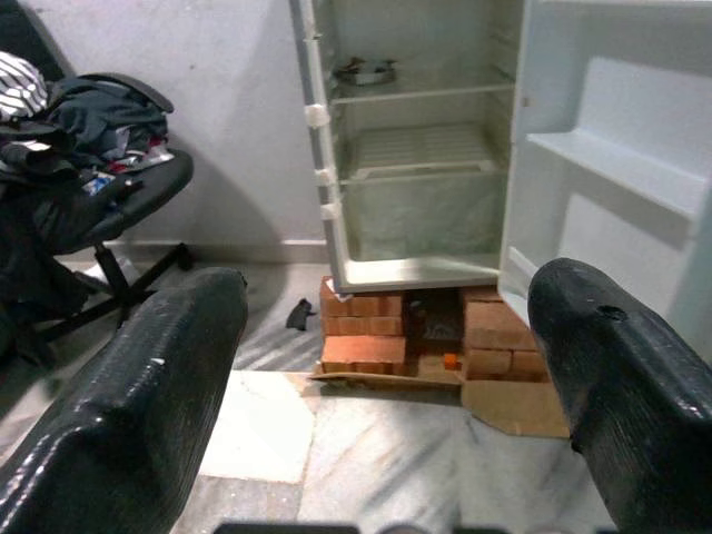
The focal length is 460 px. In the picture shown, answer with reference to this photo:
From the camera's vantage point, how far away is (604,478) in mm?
72

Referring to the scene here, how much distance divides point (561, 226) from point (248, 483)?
78.2 centimetres

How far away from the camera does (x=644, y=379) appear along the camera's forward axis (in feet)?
0.21

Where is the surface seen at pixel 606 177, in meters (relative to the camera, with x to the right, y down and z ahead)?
(0.335, -0.118, 0.594)

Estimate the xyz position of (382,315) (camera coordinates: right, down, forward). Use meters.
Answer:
(0.064, 0.122, 1.108)

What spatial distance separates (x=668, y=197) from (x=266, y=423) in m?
0.89

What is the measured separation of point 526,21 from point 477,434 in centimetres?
78.6

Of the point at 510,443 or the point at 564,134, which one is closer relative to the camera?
the point at 564,134

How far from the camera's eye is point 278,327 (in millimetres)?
1295

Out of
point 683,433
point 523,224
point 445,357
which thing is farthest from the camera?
point 445,357

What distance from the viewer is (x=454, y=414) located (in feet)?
3.31

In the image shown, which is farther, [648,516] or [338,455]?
[338,455]

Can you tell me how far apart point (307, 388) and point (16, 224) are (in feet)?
2.32

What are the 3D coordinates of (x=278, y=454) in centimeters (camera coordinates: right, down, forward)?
(-16.7, 40.7, 96.7)

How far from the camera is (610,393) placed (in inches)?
2.72

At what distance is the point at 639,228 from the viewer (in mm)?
590

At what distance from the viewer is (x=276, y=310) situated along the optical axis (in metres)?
1.36

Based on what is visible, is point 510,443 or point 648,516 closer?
point 648,516

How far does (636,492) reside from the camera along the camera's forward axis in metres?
0.07

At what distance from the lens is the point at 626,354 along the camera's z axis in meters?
0.07

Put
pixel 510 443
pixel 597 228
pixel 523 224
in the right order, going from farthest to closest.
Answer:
pixel 510 443 → pixel 523 224 → pixel 597 228

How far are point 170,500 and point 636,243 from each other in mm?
675
